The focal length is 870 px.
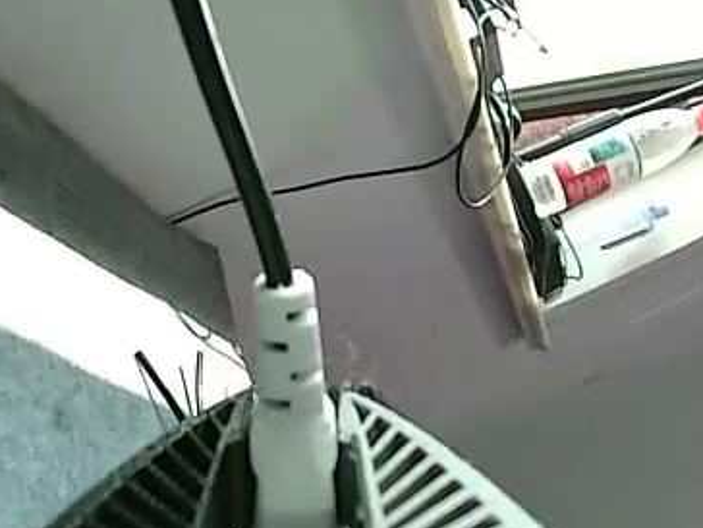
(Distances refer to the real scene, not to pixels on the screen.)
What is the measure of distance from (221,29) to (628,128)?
1.615 feet

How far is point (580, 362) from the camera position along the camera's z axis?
1.264 metres

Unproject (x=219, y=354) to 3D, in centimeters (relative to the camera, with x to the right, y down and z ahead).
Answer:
(-9.3, 6.4, 60.8)

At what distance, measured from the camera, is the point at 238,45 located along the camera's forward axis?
0.507 meters

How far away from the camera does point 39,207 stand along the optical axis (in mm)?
464

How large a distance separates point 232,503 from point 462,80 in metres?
0.484

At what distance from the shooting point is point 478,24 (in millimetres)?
598

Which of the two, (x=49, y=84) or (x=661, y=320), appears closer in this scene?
(x=49, y=84)

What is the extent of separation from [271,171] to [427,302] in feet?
1.109

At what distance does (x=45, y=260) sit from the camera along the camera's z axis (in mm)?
444

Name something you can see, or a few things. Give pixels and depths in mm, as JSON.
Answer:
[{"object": "white plug", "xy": [288, 505], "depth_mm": 116}]

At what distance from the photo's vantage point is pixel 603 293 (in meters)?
1.073

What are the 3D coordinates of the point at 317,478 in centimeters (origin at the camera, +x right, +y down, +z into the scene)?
(-0.5, 2.9, 11.6)

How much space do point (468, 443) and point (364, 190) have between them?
0.926m

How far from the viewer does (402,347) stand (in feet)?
3.315

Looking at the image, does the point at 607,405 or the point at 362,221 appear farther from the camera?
the point at 607,405

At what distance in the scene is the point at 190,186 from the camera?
24.30 inches

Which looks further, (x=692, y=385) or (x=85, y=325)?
(x=692, y=385)
